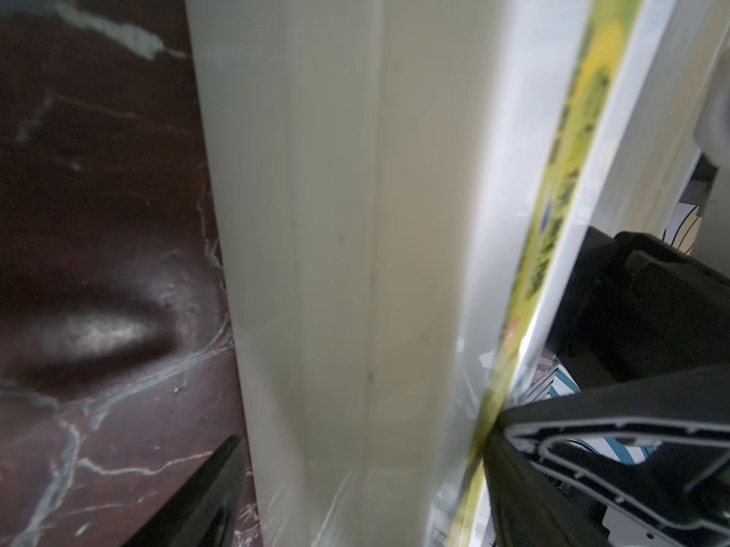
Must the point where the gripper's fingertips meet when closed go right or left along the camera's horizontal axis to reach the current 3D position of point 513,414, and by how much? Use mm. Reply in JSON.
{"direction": "right", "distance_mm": 46}

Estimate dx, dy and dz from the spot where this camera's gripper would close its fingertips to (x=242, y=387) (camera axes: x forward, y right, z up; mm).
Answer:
(35, -51, 5)

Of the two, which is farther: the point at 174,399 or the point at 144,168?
the point at 174,399

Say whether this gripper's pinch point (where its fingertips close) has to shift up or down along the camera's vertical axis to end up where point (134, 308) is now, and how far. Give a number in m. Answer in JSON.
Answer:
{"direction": "up", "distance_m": 0.040}

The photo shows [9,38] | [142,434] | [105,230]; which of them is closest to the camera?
[9,38]

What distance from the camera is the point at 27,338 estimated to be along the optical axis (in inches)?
3.21

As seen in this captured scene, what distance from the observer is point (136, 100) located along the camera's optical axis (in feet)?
0.265

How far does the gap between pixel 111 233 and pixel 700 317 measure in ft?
0.651

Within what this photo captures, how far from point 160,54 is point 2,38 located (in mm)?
29

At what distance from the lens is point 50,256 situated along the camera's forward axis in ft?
0.261

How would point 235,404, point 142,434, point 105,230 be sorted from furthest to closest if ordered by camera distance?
point 235,404
point 142,434
point 105,230

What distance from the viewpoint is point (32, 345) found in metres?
0.083

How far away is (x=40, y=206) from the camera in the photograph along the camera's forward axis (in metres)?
0.075

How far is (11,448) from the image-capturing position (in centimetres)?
8.7

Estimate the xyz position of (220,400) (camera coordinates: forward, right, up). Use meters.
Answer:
(0.128, -0.061, -0.050)

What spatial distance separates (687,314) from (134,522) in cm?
22.7

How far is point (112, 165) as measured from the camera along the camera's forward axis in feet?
0.269

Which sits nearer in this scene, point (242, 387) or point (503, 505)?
point (503, 505)

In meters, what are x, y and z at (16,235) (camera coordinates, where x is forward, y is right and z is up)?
(0.074, -0.086, 0.009)

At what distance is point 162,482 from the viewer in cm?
12.3

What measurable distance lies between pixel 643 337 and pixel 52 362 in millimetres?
215

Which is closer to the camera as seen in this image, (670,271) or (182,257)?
(182,257)

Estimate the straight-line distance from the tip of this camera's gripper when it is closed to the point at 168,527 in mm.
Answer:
52

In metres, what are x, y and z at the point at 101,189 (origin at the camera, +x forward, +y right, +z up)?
(0.082, -0.071, 0.021)

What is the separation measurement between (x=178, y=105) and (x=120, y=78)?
0.013 metres

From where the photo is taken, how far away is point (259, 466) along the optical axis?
0.468 feet
